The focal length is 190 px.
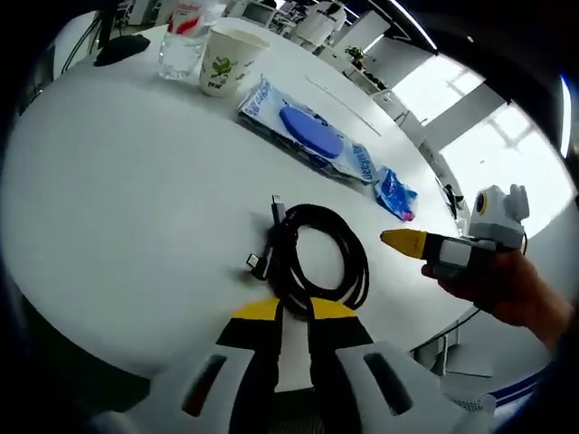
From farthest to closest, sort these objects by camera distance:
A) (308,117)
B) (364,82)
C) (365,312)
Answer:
(364,82) > (308,117) > (365,312)

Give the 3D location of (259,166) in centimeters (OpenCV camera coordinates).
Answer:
(-3.5, -4.7, 17.6)

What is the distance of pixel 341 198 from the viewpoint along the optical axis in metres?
0.231

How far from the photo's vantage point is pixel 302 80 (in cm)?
37.0

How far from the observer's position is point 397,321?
197 millimetres

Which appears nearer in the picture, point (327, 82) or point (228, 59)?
point (228, 59)

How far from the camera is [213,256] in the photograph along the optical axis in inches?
4.65

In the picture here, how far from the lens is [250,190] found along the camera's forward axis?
0.520 ft

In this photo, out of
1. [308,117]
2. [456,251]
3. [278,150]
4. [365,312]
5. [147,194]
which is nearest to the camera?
[147,194]

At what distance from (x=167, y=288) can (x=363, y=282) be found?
18.0 centimetres

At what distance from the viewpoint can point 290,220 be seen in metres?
0.151

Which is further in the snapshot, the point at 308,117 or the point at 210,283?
the point at 308,117

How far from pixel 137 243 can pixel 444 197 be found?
152.1 centimetres

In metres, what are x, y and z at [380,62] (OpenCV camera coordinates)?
(2.428, -4.409, 3.766)

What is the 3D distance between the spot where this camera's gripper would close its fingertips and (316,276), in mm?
40

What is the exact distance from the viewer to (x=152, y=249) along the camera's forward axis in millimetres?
95

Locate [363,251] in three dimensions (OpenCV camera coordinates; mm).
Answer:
(69, 37, 186)

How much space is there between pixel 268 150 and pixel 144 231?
0.471 ft

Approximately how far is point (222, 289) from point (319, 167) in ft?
0.573

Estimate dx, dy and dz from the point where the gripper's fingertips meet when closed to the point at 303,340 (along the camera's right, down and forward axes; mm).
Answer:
(8, 45, 0)

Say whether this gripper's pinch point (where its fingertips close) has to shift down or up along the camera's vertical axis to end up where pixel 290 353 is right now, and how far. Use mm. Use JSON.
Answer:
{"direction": "down", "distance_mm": 51}

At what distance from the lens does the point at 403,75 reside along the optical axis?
10.029 ft

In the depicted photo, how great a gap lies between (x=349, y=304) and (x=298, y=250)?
0.069 metres

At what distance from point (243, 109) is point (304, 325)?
0.212 metres

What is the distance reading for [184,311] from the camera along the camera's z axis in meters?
0.091

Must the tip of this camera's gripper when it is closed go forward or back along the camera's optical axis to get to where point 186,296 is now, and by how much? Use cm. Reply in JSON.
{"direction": "back", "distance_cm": 2.8}

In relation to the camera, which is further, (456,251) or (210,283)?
(456,251)
